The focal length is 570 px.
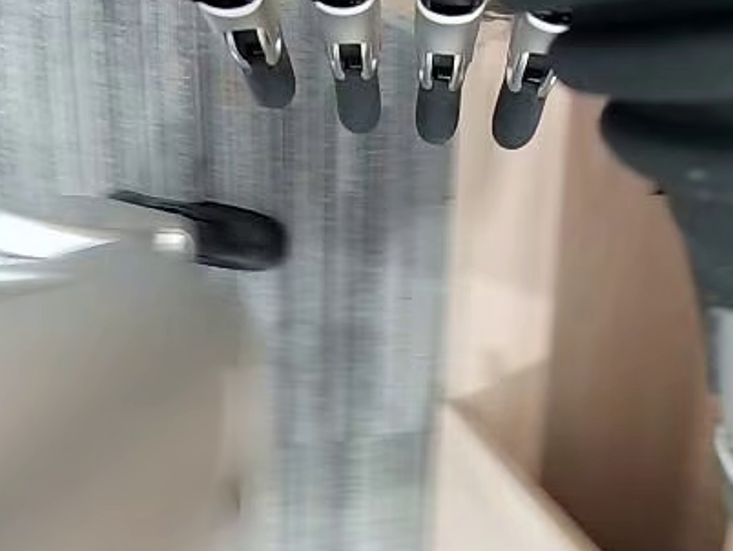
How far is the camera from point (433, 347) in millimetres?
696

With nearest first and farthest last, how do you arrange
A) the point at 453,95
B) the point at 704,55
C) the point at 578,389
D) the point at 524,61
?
the point at 704,55
the point at 524,61
the point at 453,95
the point at 578,389

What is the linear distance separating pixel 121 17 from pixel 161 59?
0.05m

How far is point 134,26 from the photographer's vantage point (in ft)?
1.87

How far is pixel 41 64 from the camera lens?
0.56 meters

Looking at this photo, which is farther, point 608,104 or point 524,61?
point 524,61

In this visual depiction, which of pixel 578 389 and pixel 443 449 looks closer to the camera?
pixel 578 389

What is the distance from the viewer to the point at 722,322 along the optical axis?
0.06 metres

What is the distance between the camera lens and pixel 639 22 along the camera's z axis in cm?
5.4

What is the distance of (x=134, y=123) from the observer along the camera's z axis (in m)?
0.58

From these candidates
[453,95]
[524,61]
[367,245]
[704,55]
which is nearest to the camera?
[704,55]

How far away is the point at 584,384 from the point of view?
560mm

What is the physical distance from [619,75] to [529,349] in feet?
1.89

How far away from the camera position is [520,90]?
15.6 centimetres

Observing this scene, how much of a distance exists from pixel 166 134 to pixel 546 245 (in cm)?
40.3

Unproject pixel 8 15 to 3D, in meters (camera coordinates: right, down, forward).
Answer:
(-0.335, -0.244, 0.552)

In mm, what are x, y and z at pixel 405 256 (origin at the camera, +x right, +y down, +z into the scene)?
(45, -24, 664)

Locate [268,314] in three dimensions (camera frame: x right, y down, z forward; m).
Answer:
(-0.110, 0.042, 0.645)

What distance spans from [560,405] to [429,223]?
24.6cm

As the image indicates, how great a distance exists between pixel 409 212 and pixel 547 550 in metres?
0.36

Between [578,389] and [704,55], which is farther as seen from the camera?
[578,389]

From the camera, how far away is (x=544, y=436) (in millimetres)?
585

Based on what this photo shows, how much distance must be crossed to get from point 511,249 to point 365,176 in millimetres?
180
